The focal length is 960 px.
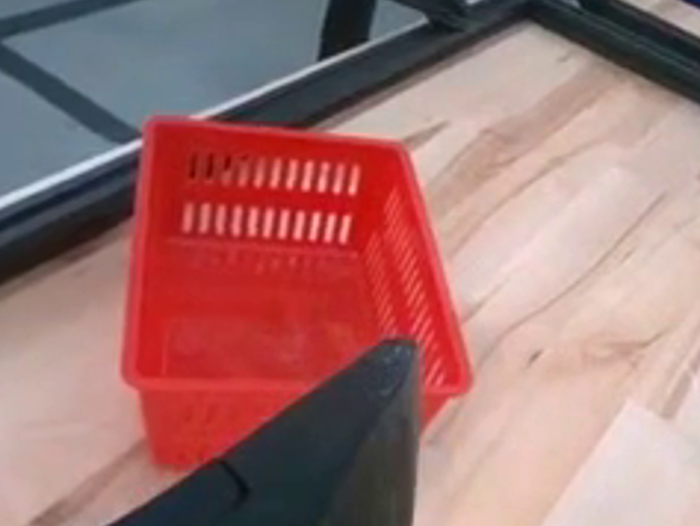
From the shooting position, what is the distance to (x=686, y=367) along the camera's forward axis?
1.456 ft

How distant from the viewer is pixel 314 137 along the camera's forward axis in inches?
16.87

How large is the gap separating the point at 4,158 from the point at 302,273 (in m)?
1.573

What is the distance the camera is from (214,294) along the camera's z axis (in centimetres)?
42.5

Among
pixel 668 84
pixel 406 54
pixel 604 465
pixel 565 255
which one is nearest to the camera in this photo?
pixel 604 465

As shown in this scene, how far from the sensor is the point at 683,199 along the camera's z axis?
1.844ft

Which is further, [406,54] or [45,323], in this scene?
[406,54]

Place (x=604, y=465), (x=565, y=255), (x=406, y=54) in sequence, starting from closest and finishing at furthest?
(x=604, y=465), (x=565, y=255), (x=406, y=54)

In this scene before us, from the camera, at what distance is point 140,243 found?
1.189 feet

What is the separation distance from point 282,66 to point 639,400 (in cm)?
202.1

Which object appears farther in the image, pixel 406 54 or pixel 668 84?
pixel 668 84

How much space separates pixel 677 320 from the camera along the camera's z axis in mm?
471

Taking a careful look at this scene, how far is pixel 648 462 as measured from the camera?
15.50 inches

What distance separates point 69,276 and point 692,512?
275 millimetres

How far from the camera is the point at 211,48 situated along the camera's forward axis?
7.692 ft

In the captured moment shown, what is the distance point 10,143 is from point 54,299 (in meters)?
1.610

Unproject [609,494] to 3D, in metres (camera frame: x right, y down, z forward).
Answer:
(0.105, 0.093, 0.378)

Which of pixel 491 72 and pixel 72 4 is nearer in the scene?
pixel 491 72

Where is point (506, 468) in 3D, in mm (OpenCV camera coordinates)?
(63, 82, 381)

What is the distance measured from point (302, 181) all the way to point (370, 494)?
365mm

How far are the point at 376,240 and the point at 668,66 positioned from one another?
35.2 centimetres

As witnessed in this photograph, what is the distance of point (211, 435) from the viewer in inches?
13.28

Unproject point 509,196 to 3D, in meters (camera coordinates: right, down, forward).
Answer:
(0.090, -0.037, 0.530)
